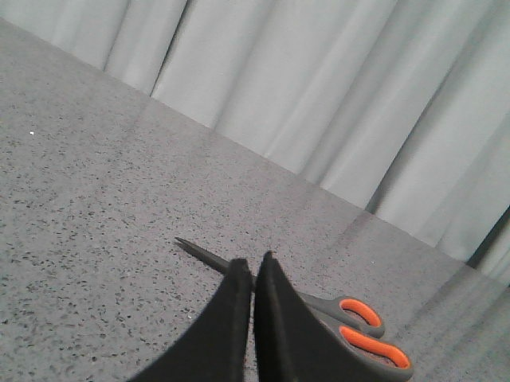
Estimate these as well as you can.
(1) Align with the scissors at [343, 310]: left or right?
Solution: right
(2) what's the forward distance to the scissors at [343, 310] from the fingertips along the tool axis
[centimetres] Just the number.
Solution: 16.4
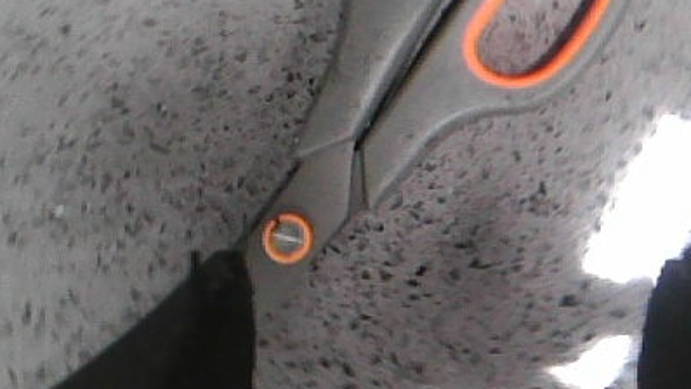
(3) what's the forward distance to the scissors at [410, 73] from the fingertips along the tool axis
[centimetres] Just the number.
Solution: 8.6
